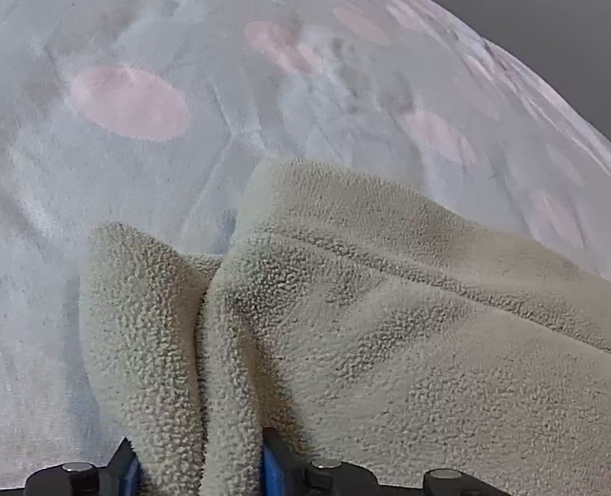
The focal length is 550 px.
**Question:** Guess how far point (x=539, y=26) is from the lens. No need to be exact. Reply in plain English.
**Answer:** Maybe 153 cm.

**Question:** The beige fleece garment at (x=435, y=335) — depth? No need to be exact. Reply in plain English.
**Answer:** Around 16 cm.

**Question:** Give the 3D distance separating the beige fleece garment at (x=435, y=335) and point (x=238, y=452). No need to be exact. Reply in plain English.
**Answer:** 7 cm

**Question:** What is the direct line distance between point (x=583, y=204) and point (x=210, y=17)? No need to be exact. Reply in plain English.
**Answer:** Around 44 cm.

**Question:** how far between point (x=539, y=26) and point (x=379, y=51)
No need to be exact. Reply in plain English.
**Answer:** 132 cm or so.

**Question:** depth check: point (x=154, y=316) beyond point (x=379, y=51)? Answer yes or no.
**Answer:** No

